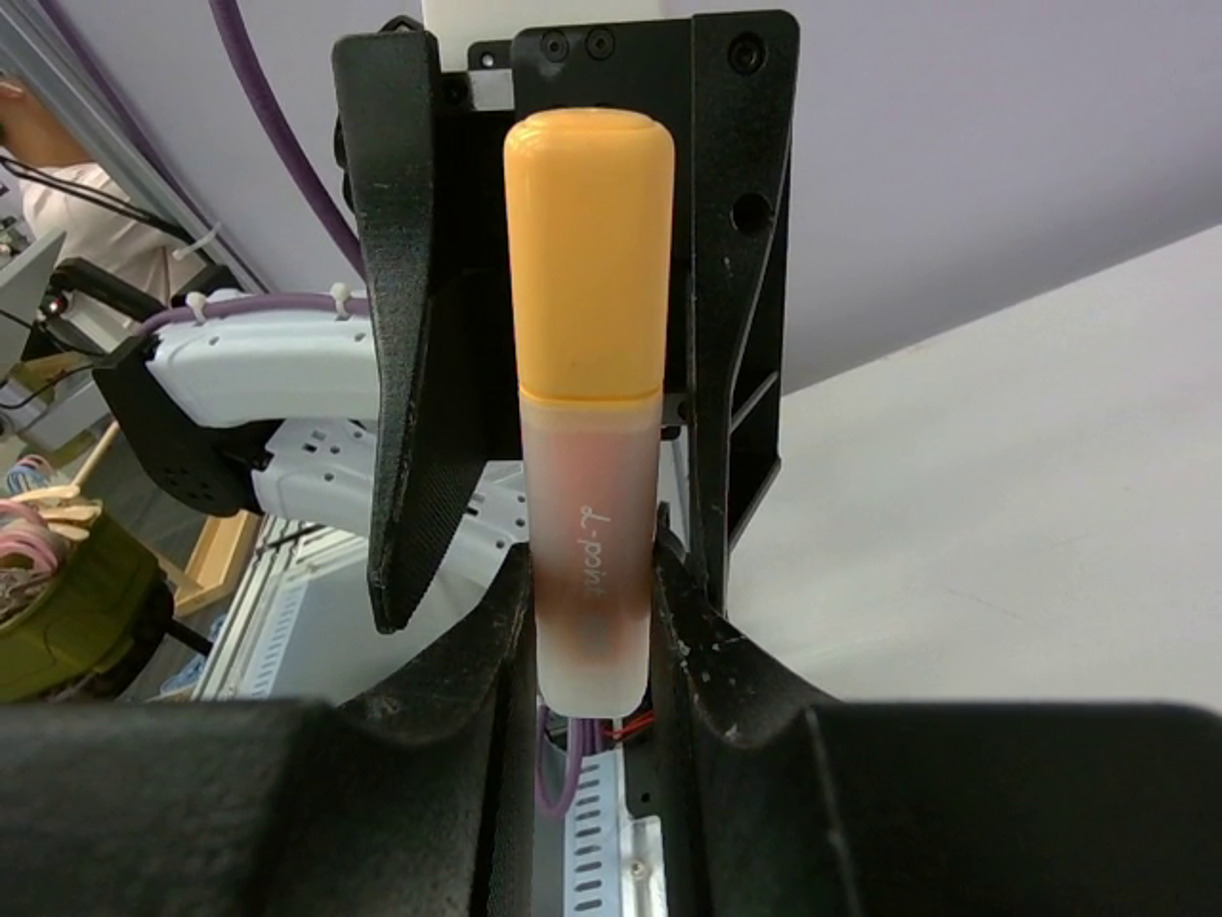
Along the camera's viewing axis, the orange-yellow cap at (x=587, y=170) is 10 centimetres out.
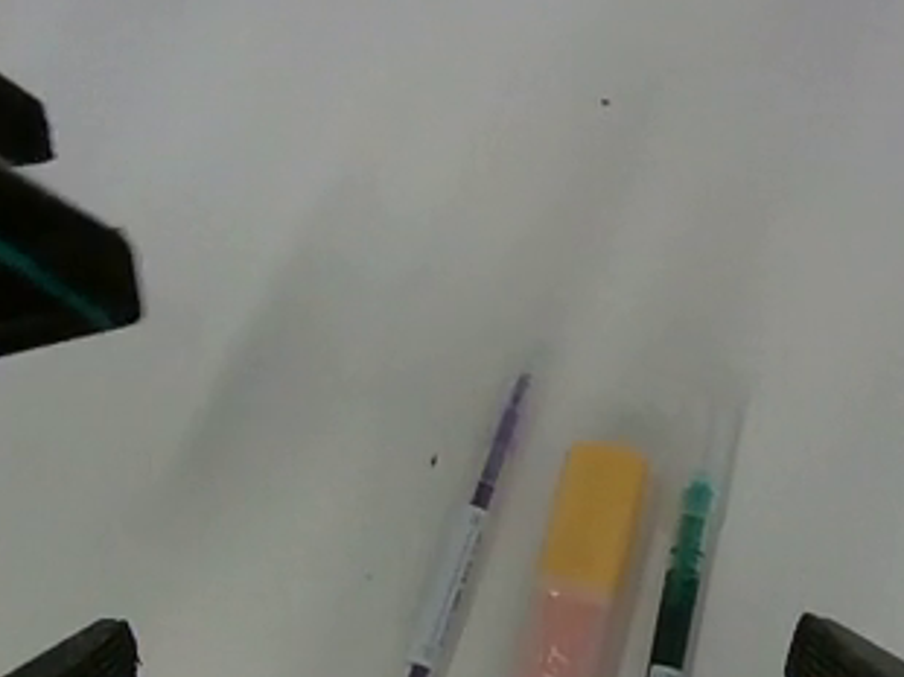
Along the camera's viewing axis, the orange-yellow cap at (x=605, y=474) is 32 centimetres out.
